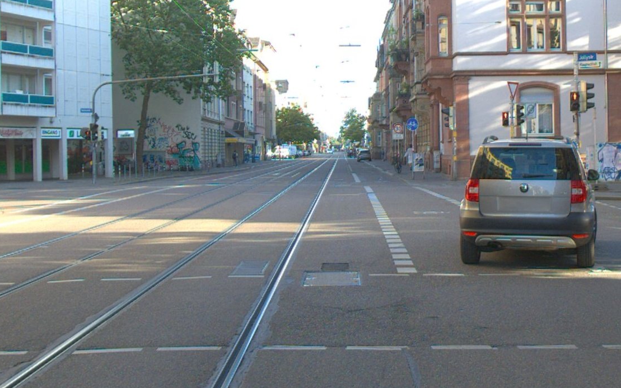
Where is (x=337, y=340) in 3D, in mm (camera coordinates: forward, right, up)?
(7500, 224, -1147)

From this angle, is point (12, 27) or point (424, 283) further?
point (12, 27)

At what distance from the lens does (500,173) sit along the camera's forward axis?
11.4 m

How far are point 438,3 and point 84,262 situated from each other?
107 feet

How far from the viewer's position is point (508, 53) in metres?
41.4

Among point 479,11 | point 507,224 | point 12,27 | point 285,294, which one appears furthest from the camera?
point 12,27

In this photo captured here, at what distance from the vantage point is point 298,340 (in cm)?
757

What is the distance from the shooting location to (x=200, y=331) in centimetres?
789

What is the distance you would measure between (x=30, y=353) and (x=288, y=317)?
91.6 inches

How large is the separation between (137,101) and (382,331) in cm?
7232

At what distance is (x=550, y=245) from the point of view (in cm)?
1121

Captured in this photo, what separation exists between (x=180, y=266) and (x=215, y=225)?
680 cm

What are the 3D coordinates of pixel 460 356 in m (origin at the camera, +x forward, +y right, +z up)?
(6.93, 1.15, -1.19)

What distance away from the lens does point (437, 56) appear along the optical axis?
43.1 m

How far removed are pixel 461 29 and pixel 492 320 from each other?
34.6 meters

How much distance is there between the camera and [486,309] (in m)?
8.82

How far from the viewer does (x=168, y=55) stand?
67.2 m

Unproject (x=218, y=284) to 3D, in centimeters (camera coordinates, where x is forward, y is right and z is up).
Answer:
(1062, -105, -99)

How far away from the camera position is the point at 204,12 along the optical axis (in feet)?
227

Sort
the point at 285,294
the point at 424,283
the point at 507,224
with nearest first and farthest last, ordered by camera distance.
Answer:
the point at 285,294, the point at 424,283, the point at 507,224

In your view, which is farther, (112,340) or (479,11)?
(479,11)

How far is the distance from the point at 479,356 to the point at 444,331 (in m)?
0.86

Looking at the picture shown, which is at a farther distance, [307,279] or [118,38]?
[118,38]
